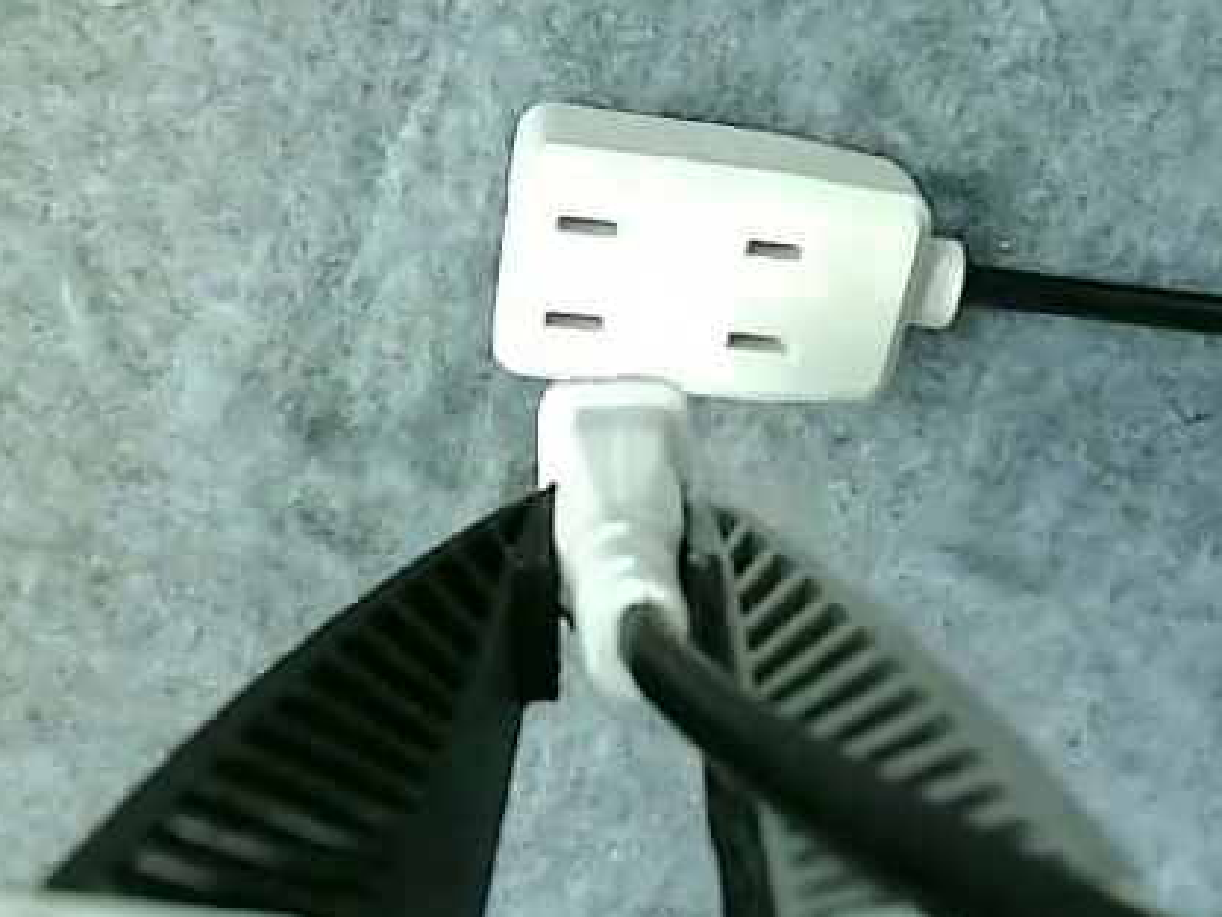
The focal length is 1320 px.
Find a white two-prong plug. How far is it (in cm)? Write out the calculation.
Position in the image: (615, 477)
Edges: (556, 542), (680, 542)
Size in pixels = 680 - 556 = 124 px
Physical size ≈ 1.2 cm
Depth = focal length × physical size / size in pixels = 1320 × 1.2 / 124 = 12.8 cm
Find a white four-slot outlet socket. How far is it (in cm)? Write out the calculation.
Position in the image: (715, 257)
Edges: (502, 235), (960, 285)
Size in pixels = √((960 - 502)² + (285 - 235)²) = 461 px
Physical size ≈ 5.8 cm
Depth = focal length × physical size / size in pixels = 1320 × 5.8 / 461 = 16.6 cm
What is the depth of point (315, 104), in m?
0.167
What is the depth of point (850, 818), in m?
0.081
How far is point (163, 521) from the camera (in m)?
0.195
